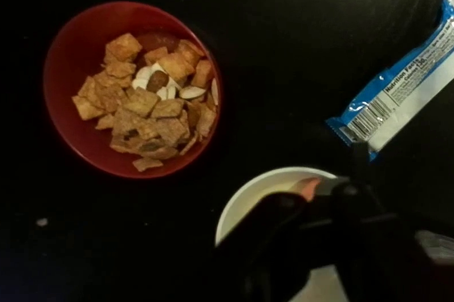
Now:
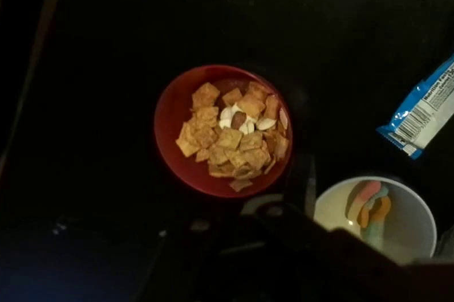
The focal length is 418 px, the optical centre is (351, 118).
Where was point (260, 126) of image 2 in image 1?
[183, 94]
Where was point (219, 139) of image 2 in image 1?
[128, 102]
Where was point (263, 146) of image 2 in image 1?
[182, 116]
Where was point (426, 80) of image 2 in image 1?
[390, 67]
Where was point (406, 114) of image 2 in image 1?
[363, 106]
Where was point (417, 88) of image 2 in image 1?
[380, 76]
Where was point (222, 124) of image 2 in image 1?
[136, 84]
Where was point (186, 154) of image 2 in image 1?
[83, 116]
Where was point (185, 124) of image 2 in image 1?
[88, 79]
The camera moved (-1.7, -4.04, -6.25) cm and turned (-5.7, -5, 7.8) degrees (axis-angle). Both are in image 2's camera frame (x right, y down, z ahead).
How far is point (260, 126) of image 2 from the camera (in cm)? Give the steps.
In image 1: (183, 94)
Lens distortion: small
Without the rotation = (183, 94) rotated by (5.7, 5, -7.8) degrees = (218, 74)
Disparity in y = 74 - 126 = -52 px
Pixels from centre = 74 - 118 = -44 px
Depth = (focal length * move down - pixels from centre * move ahead) / disparity = (418 * (-4.04) - (-44) * (-6.25)) / (-52) = (-1688.72 - 275) / (-52) = -1963.72 / (-52) = 37.8 cm
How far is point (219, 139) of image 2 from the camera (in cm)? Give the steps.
In image 1: (128, 102)
Lens distortion: small
Without the rotation = (128, 102) rotated by (5.7, 5, -7.8) degrees = (169, 89)
Disparity in x = 169 - 219 = -50 px
Pixels from centre = 169 - 351 = -182 px
Depth = (focal length * move right - pixels from centre * move ahead) / disparity = (418 * (-1.7) - (-182) * (-6.25)) / (-50) = (-710.6 - 1137.5) / (-50) = -1848.1 / (-50) = 37.0 cm
